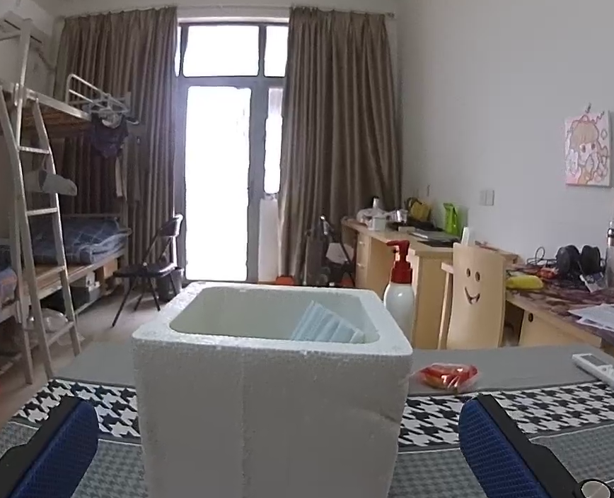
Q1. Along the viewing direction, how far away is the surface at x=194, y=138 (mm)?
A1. 3783mm.

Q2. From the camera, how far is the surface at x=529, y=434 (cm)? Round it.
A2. 41cm.

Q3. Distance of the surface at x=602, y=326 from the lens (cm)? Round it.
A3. 80cm.

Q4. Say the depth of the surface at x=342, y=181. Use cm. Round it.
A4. 380cm.

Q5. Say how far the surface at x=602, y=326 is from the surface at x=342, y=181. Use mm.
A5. 3112mm.

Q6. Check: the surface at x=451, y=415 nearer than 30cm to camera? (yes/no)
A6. No.

